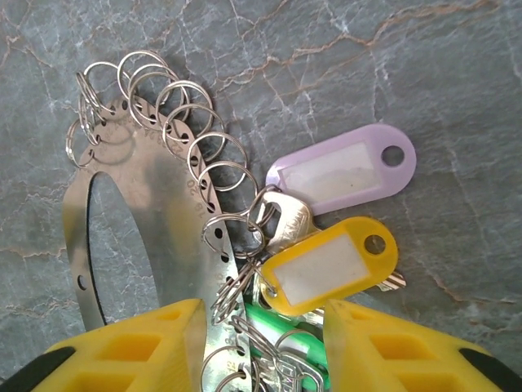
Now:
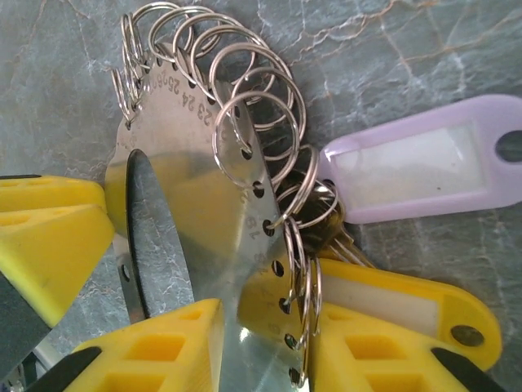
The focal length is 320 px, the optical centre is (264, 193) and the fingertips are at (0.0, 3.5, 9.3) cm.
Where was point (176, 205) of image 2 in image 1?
[138, 210]
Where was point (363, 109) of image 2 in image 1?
[258, 128]
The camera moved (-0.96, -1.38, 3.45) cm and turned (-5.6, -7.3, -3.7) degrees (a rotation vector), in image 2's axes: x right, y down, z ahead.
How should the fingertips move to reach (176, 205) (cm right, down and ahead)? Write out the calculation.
In image 1: (138, 210)
Lens distortion: small
Corrected for the turn = (138, 210) rotated by (5.6, 7.3, 3.7) degrees = (183, 172)
Parallax in y = 172 - 205 = -33 px
Pixels from centre = 172 - 193 = -21 px
Depth = (focal length × move down - pixels from centre × move ahead) / parallax = (320 × (-1.38) - (-21) × 3.45) / (-33) = (-441.6 - (-72.45)) / (-33) = -369.15 / (-33) = 11.2 cm
Right of the camera = (x - centre x) × depth / focal length = (176 - 264) × 11.2 / 320 = -3.1 cm
Down from the camera = (y - centre y) × depth / focal length = (205 - 193) × 11.2 / 320 = 0.4 cm
Offset = (right, down, depth) - fingertips = (-3.1, 0.4, 11.2) - (0.0, 3.5, 9.3) = (-3.1, -3.1, 1.9) cm
Would closing now pinch that exact spot? no
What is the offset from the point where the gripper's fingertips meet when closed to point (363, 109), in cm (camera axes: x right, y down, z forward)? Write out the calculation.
In image 1: (258, 128)
Lens distortion: small
Corrected for the turn = (258, 128) rotated by (5.6, 7.3, 3.7) degrees = (305, 95)
Parallax in x = 305 - 363 = -58 px
Pixels from centre = 305 - 264 = 41 px
Depth = (focal length × move right - pixels from centre × move ahead) / parallax = (320 × (-0.96) - 41 × 3.45) / (-58) = (-307.2 - 141.45) / (-58) = -448.65 / (-58) = 7.7 cm
Right of the camera = (x - centre x) × depth / focal length = (363 - 264) × 7.7 / 320 = 2.4 cm
Down from the camera = (y - centre y) × depth / focal length = (109 - 193) × 7.7 / 320 = -2.0 cm
Offset = (right, down, depth) - fingertips = (2.4, -2.0, 7.7) - (0.0, 3.5, 9.3) = (2.4, -5.5, -1.6) cm
Would closing now pinch that exact spot? no
